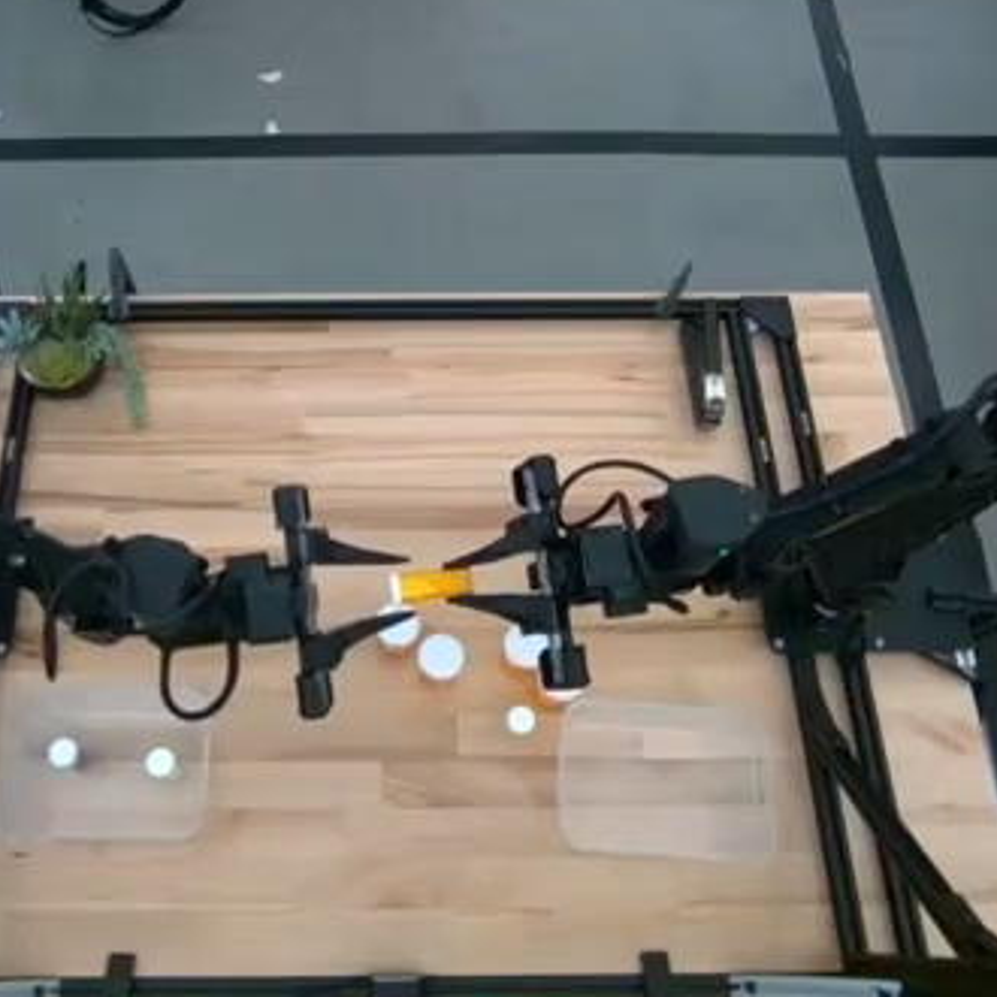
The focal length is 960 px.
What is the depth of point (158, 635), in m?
0.750
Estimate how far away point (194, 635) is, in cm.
75.0
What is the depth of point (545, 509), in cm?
77.3
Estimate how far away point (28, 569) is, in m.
0.729
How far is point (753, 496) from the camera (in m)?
0.714
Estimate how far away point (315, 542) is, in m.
0.738
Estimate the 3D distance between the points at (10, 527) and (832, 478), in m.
0.628
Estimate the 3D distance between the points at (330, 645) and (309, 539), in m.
0.083
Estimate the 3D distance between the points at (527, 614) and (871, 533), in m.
0.364
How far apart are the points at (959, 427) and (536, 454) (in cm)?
30.1
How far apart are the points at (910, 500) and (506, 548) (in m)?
0.303
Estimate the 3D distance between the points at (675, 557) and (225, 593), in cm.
34.4
